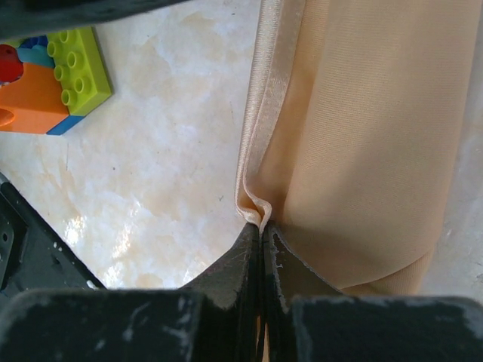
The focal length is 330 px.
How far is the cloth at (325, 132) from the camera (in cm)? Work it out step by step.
Real size ≈ 7.8 cm
Edge pixels: (244, 120), (455, 153)
Size in pixels = √((455 - 244)² + (153 - 120)²) = 214 px
Distance from the camera = focal length × real size / size in pixels = 330 × 7.8 / 214 = 12.0 cm
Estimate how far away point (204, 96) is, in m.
0.17
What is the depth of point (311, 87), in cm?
12.8
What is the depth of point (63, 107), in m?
0.20
